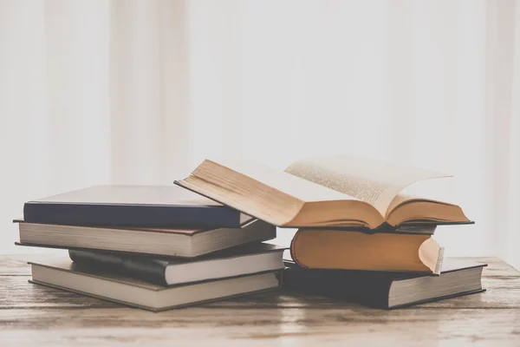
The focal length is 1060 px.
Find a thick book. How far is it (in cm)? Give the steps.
Position in the image: (323, 192)
Edges: (175, 181), (461, 210)
Apparent size = sqrt((461 - 175)^2 + (210 - 181)^2) = 287 px
Physical size ≈ 28.3 cm
Distance = focal length * physical size / apparent size = 1060 * 28.3 / 287 = 104.5 cm
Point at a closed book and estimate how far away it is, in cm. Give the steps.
Position in the image: (144, 238)
Edges: (21, 237), (274, 237)
Apparent size = 274 - 21 = 253 px
Physical size ≈ 25.4 cm
Distance = focal length * physical size / apparent size = 1060 * 25.4 / 253 = 106.4 cm
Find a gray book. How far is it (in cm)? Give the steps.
Position in the image: (186, 267)
Edges: (75, 262), (282, 262)
Apparent size = 282 - 75 = 207 px
Physical size ≈ 20.6 cm
Distance = focal length * physical size / apparent size = 1060 * 20.6 / 207 = 105.5 cm
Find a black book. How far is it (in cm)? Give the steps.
Position in the image: (133, 209)
Edges: (23, 206), (250, 218)
Apparent size = sqrt((250 - 23)^2 + (218 - 206)^2) = 227 px
Physical size ≈ 23.0 cm
Distance = focal length * physical size / apparent size = 1060 * 23.0 / 227 = 107.4 cm
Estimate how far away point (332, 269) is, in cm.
105.6
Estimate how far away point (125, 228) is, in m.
1.052
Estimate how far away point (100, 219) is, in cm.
107.0
